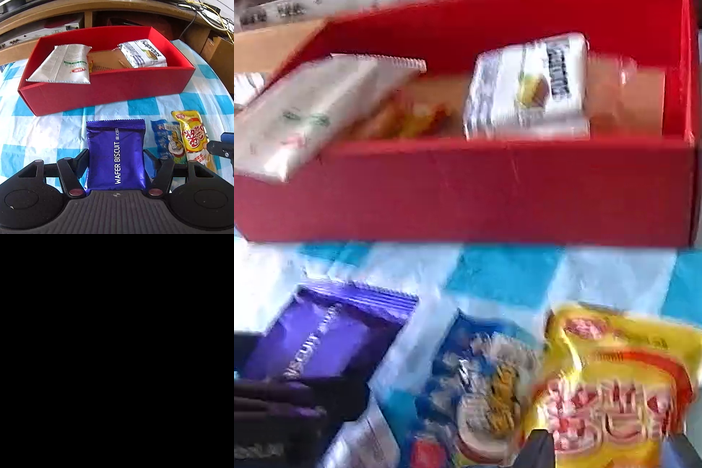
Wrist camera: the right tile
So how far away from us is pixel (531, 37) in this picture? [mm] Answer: 375 millimeters.
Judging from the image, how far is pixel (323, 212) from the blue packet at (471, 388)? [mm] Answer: 142 millimeters.
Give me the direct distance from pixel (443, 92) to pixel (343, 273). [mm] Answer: 170 millimeters.
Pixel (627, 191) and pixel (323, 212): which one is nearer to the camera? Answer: Pixel (627, 191).
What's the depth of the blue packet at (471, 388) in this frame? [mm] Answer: 212 millimeters.
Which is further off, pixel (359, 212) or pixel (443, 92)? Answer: Pixel (443, 92).
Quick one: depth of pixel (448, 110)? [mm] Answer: 379 millimeters.
